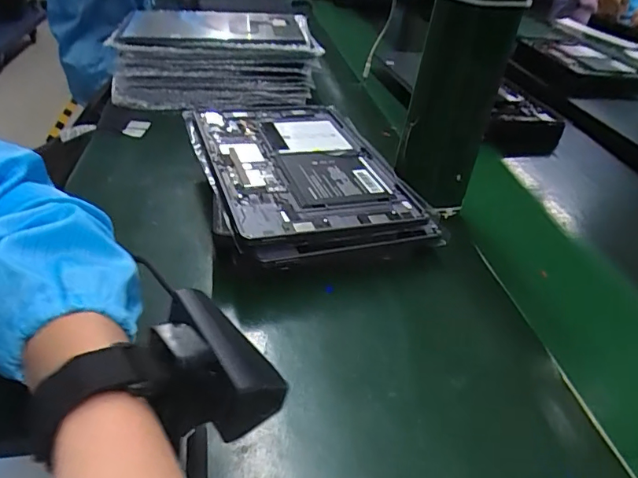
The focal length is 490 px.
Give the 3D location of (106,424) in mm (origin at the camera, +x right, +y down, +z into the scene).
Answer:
(-75, 66, 171)

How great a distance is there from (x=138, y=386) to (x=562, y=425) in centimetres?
26.7

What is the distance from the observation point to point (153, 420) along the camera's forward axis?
18.7 centimetres

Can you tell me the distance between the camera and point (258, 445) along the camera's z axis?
0.291 metres

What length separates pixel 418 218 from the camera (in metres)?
0.422

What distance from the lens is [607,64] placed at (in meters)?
0.974

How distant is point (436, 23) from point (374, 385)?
0.289 meters

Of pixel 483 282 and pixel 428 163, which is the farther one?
pixel 428 163

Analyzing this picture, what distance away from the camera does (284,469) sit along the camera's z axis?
0.927ft

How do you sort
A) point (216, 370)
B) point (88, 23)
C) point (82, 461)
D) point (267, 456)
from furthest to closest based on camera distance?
point (88, 23)
point (267, 456)
point (216, 370)
point (82, 461)

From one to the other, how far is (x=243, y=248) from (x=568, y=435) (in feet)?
0.828

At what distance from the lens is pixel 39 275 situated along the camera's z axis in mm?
225

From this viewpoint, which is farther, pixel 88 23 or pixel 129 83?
pixel 88 23

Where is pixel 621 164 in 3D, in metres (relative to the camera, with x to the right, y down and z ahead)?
(0.407, -0.100, 0.675)

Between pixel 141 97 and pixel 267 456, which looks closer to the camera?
pixel 267 456

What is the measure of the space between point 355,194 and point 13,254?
0.288 metres

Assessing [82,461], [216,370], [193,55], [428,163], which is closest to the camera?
[82,461]

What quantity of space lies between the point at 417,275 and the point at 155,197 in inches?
10.44

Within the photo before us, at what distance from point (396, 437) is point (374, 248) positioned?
15.6cm

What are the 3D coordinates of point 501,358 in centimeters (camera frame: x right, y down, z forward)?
(13.2, 8.7, 35.8)

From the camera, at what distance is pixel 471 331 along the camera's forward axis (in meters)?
0.371

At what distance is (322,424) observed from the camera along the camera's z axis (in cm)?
30.7

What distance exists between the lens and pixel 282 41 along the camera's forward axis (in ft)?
2.208
